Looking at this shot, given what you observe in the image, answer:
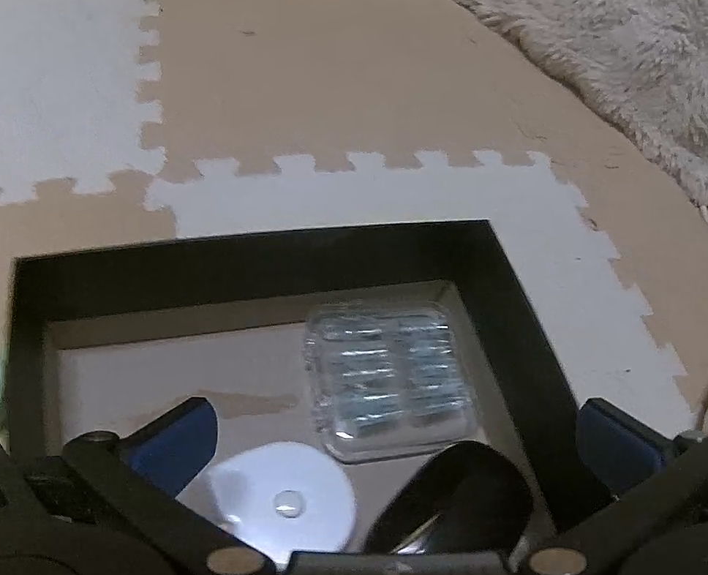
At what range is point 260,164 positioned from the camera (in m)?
0.32

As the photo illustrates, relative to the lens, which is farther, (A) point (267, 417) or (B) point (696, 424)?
(B) point (696, 424)

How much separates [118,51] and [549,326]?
0.36 metres

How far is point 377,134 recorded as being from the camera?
36.0 centimetres

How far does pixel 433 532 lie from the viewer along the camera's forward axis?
0.618 feet

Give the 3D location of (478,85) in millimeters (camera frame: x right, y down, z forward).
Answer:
(104, -172, 433)

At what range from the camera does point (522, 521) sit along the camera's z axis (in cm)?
20.2

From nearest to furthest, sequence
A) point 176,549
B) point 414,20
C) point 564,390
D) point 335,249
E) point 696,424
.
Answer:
point 176,549 < point 564,390 < point 335,249 < point 696,424 < point 414,20

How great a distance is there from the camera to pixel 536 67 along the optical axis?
1.580ft

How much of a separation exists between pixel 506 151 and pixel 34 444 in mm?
353

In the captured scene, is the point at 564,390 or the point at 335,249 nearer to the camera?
the point at 564,390

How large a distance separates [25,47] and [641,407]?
19.61 inches

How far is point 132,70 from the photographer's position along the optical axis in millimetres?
345

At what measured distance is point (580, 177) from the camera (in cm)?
39.4

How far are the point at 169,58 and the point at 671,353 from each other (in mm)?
408

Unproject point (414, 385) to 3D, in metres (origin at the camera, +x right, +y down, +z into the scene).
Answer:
(0.027, 0.045, 0.245)

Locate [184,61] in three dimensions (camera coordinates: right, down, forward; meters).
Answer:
(-0.127, -0.164, 0.363)

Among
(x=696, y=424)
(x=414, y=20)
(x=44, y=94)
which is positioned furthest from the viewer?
(x=414, y=20)

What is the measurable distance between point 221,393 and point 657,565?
203mm

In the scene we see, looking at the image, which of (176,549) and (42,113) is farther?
(42,113)

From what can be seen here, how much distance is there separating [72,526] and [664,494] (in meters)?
0.09

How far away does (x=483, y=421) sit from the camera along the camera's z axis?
24.7 centimetres

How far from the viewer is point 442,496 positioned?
7.81 inches
